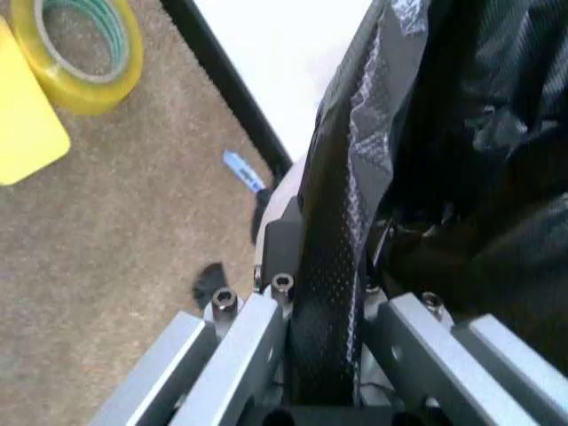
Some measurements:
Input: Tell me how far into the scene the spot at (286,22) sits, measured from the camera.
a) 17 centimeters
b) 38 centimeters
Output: b
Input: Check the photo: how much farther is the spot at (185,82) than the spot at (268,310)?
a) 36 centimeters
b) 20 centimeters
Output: a
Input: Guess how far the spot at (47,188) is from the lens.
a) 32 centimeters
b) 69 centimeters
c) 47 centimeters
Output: a
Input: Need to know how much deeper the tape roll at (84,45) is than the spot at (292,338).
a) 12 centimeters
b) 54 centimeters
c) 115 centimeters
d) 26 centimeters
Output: d
